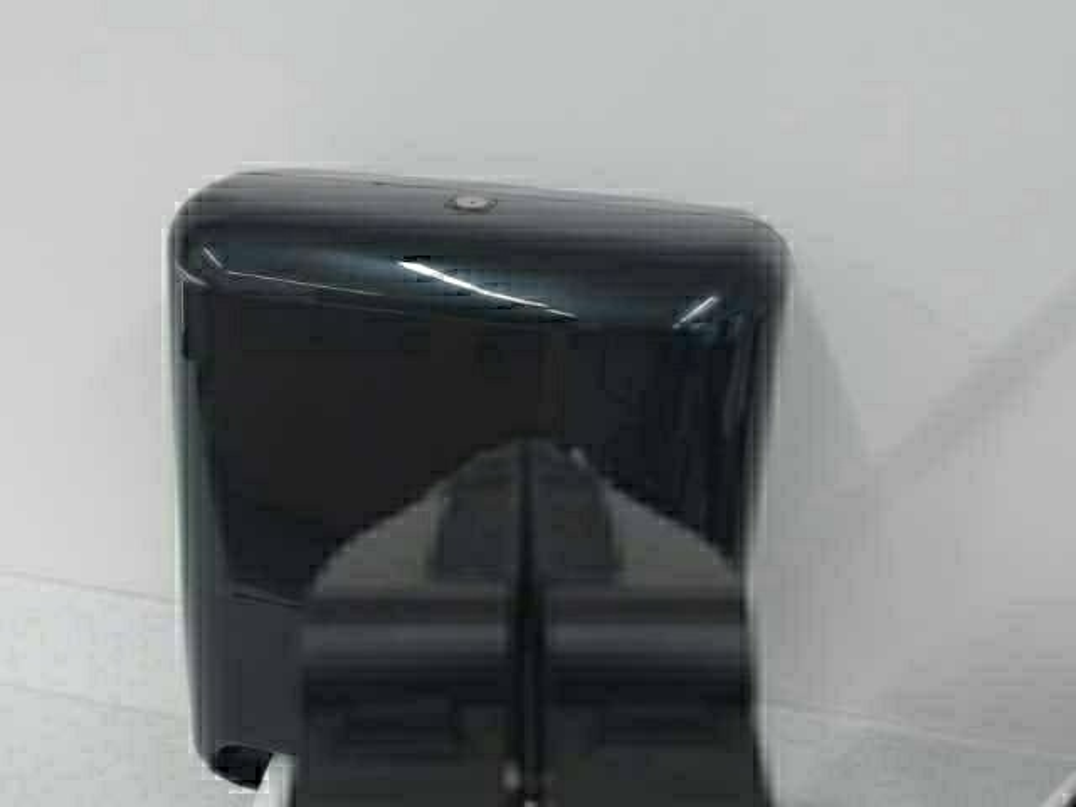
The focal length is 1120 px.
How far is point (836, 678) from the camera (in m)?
0.70
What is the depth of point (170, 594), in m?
0.78
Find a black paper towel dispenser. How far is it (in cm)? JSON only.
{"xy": [479, 372], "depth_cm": 50.4}
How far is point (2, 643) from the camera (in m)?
0.82
